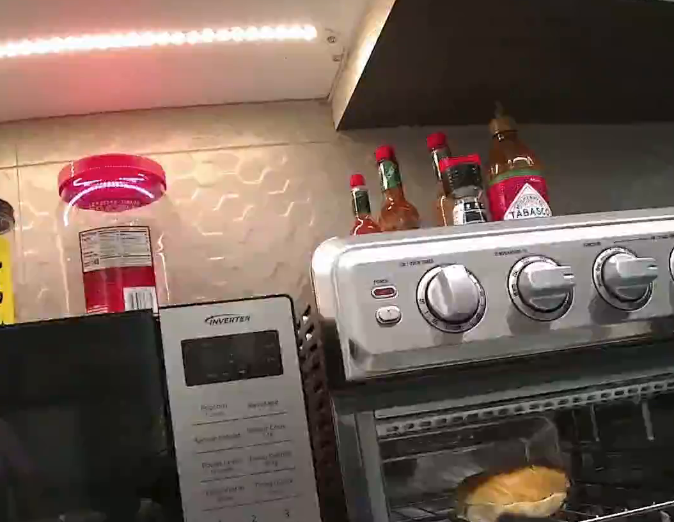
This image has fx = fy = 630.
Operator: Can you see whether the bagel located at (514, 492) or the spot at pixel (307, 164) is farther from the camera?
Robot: The spot at pixel (307, 164), it's more distant.
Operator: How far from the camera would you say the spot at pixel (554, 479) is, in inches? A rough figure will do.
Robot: It's about 18 inches away.
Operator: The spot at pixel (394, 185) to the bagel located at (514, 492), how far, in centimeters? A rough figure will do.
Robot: Estimated: 40 centimeters.
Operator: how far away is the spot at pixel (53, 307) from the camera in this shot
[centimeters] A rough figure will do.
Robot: Roughly 75 centimeters from the viewpoint.
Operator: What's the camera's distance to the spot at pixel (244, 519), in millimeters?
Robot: Approximately 358 millimeters.
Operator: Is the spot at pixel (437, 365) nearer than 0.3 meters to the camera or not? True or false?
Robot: false
